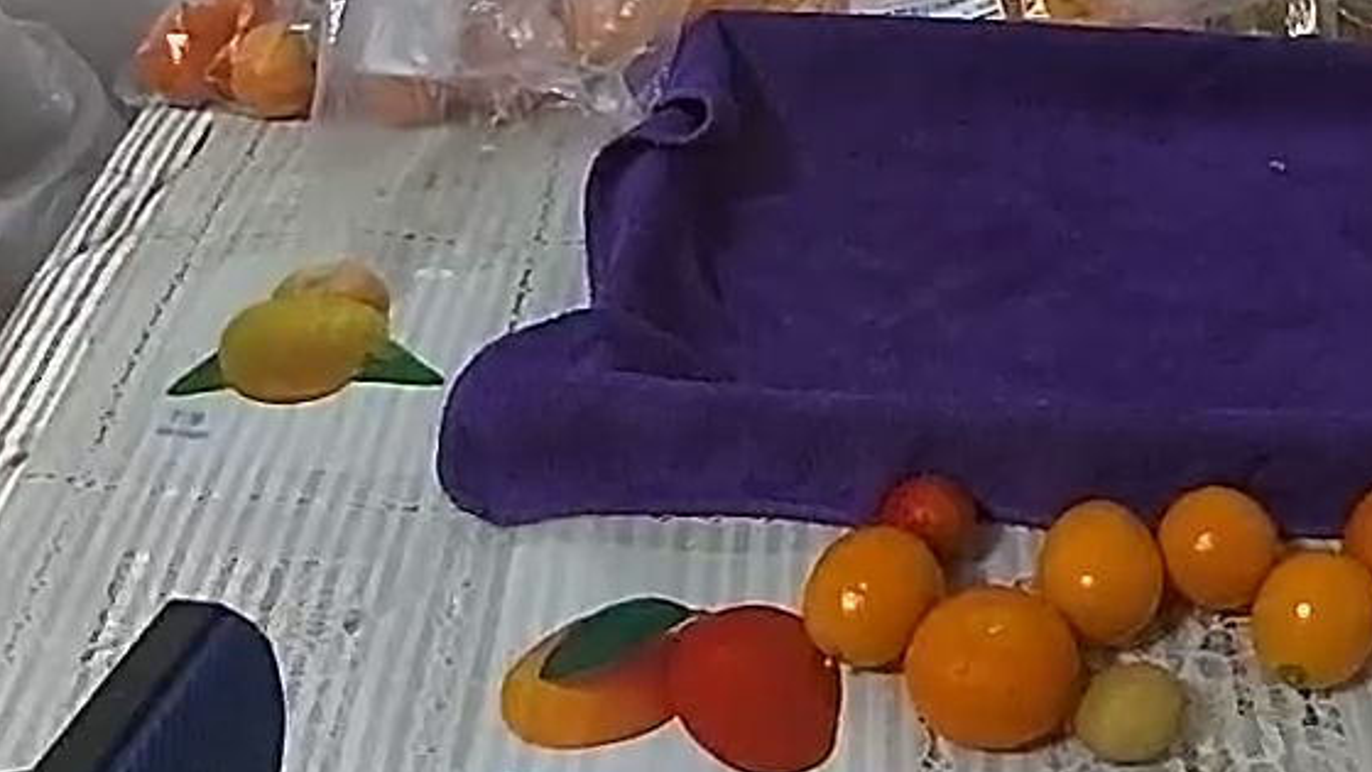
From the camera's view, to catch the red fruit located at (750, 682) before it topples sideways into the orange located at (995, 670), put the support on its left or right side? right
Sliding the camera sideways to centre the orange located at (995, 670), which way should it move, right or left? right
